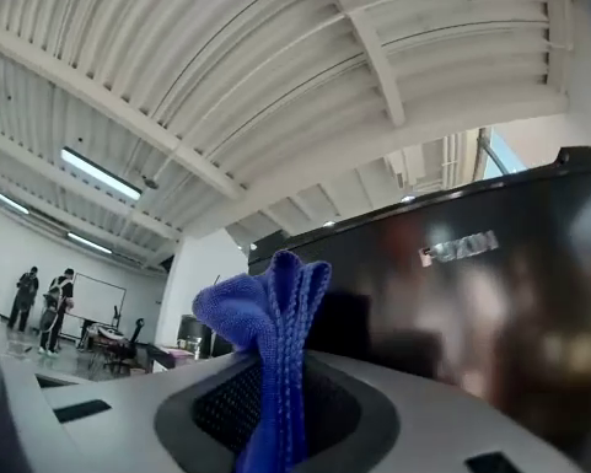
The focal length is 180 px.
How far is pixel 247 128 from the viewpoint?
1693 millimetres

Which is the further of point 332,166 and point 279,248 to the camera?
point 332,166

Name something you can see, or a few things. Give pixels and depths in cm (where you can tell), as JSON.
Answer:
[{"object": "fridge", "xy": [497, 299]}, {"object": "cloth", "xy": [266, 360], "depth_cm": 7.8}]

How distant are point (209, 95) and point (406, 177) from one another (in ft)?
17.827

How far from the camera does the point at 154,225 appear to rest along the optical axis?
9.402 feet

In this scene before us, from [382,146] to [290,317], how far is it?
1875mm

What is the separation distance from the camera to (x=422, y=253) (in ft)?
0.363

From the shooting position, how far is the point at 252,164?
6.872ft

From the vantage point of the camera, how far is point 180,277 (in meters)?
2.819

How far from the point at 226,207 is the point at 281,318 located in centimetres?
267.5

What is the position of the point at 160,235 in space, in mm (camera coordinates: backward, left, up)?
(-3016, 2538, 75)

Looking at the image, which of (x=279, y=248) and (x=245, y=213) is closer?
(x=279, y=248)

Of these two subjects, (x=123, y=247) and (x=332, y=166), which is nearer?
(x=332, y=166)

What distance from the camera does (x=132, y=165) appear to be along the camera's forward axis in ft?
6.247

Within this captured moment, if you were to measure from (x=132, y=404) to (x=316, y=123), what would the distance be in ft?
6.642

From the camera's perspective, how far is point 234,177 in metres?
2.249

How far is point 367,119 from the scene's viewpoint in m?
1.610

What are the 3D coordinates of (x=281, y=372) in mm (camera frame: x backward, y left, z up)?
(-75, 6, -65)
